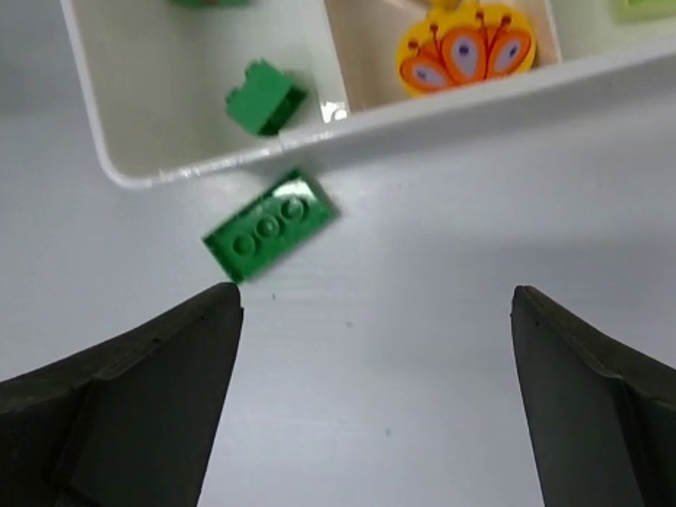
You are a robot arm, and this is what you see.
In the real world, how long is the small green brick near [290, 213]? A rough figure will do.
Answer: 7 cm.
To pick up the small green brick near [290, 213], how wide is it across? A rough figure will do.
Answer: 3 cm.
Let me know the depth of the small green brick near [290, 213]. A rough figure will do.
Answer: 30 cm.
